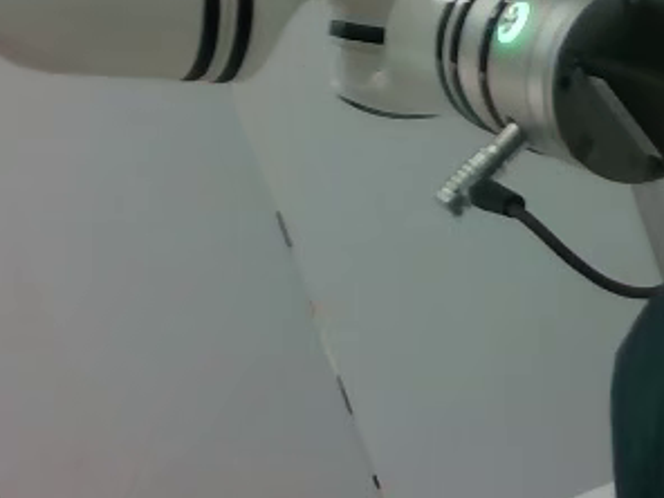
Q: Tell me how far into the scene the point at column 225, row 353 sits, measured from the camera.
A: Somewhere near 4.1 feet.
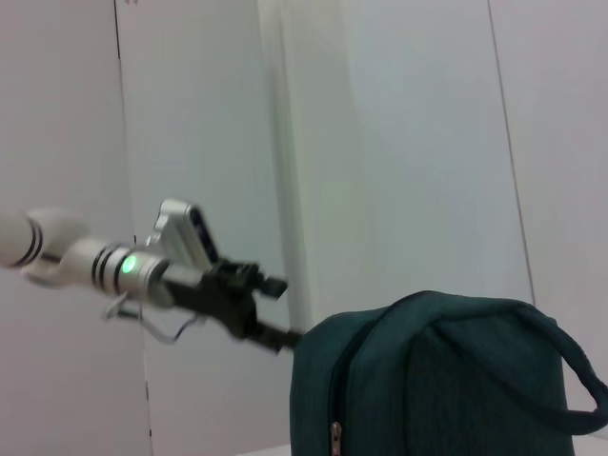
Q: Tell me how far into the scene the point at column 147, row 387 sits, measured from the camera.
A: Somewhere near 3.9 feet.
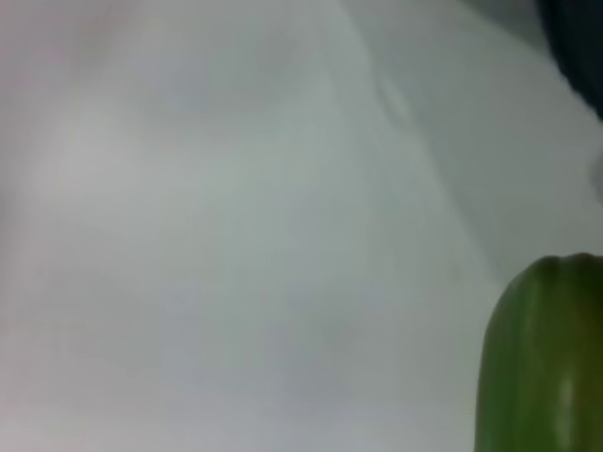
Q: Tell me how far into the scene the point at column 537, row 232 sits, measured from the camera.
A: Somewhere near 0.8 feet.
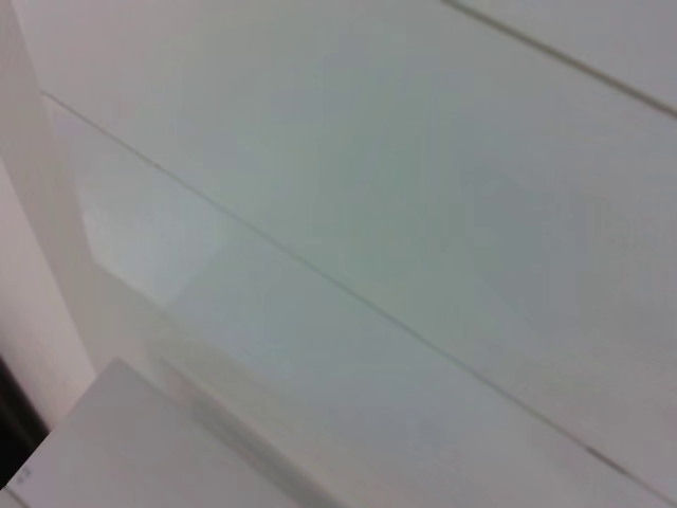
Q: Tell me how far into the scene the point at column 409, row 202 sits, measured from the camera.
A: Somewhere near 1.7 feet.
